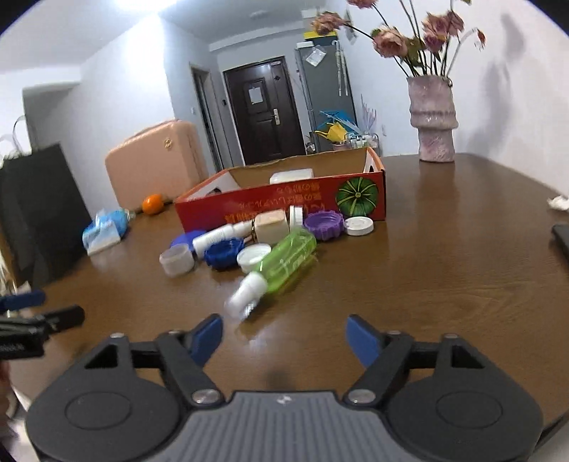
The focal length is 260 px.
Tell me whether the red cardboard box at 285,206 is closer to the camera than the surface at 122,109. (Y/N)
Y
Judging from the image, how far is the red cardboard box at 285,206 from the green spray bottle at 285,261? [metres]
approx. 0.12 m
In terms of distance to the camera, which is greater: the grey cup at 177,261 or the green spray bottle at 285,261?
the grey cup
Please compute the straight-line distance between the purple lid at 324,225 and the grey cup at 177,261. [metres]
approx. 0.19 m
